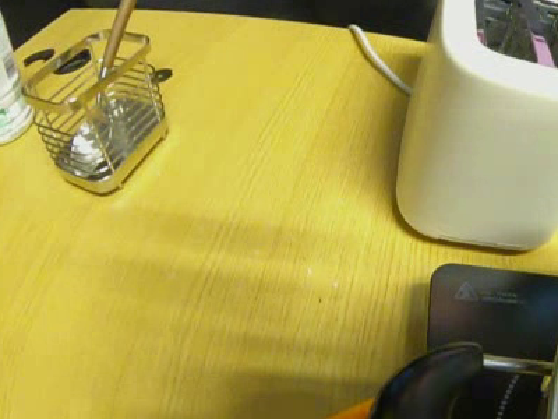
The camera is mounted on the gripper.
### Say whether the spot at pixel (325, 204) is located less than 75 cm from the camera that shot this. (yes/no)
yes

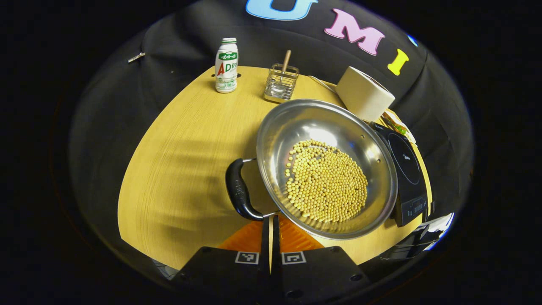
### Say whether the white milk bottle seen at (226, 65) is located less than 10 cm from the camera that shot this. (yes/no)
no

